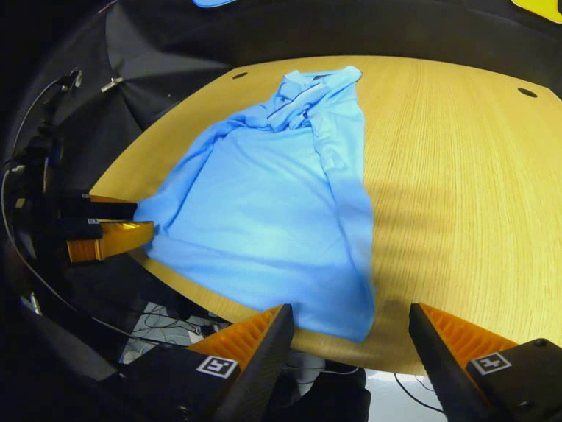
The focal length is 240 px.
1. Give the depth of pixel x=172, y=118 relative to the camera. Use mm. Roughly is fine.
The camera depth at pixel x=172, y=118 is 555 mm.
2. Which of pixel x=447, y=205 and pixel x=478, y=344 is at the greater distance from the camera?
Between pixel x=447, y=205 and pixel x=478, y=344, the one lying at greater depth is pixel x=447, y=205.
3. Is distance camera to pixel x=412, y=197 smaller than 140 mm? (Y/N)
N
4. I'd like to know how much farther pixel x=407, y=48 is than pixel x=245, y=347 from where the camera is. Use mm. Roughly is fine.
The camera's distance to pixel x=407, y=48 is greater than its distance to pixel x=245, y=347 by 328 mm.
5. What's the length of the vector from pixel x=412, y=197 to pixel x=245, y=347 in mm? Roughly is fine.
Pixel x=412, y=197 and pixel x=245, y=347 are 189 mm apart.
